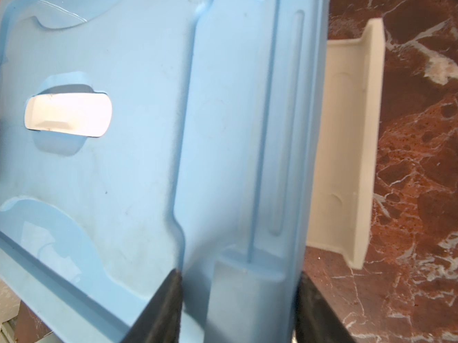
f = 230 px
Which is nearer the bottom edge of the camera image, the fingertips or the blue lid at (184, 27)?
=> the fingertips
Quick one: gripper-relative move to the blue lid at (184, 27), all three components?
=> left 2.2 cm / up 8.5 cm / forward 6.1 cm
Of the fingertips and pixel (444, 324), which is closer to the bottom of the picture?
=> pixel (444, 324)
